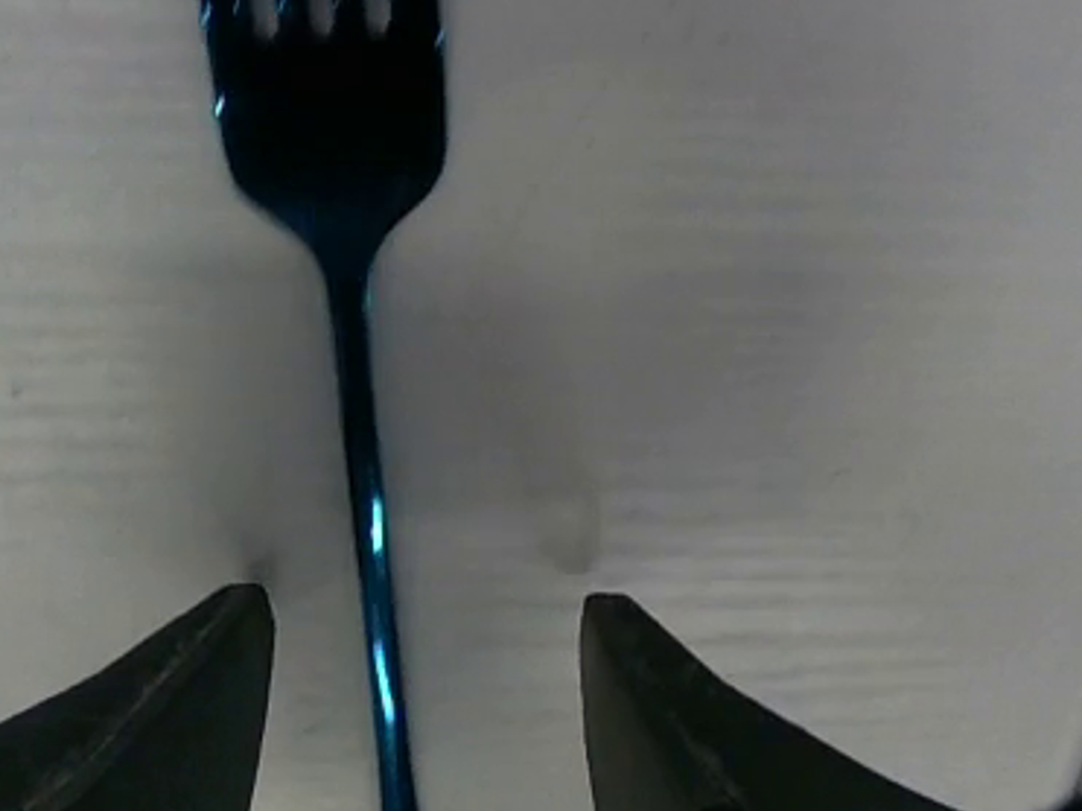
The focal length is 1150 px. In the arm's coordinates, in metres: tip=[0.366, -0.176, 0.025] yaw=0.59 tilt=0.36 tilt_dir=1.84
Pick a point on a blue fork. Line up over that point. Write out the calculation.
Blue fork: at (368, 584)
Where the gripper would land: (422, 594)
Error right in the image ≈ -0.008 m
Error up in the image ≈ 0.003 m
Image right, in the arm's axes = (cos(yaw), sin(yaw)) = (cos(0.59), sin(0.59)) = (0.831, 0.556)
Image up, in the arm's axes = (-sin(yaw), cos(yaw)) = (-0.556, 0.831)
Move = error right × image right + error up × image up = -0.008 × (0.831, 0.556) + 0.003 × (-0.556, 0.831) = (-0.008, -0.002) m
New position = tip + move = (0.366, -0.176) + (-0.008, -0.002) = (0.358, -0.178) m
Length of the move = √((-0.008)² + (-0.002)²) = 0.008 m
Lined up before moving (within 0.02 m)? 0.008 < 0.02, so yes
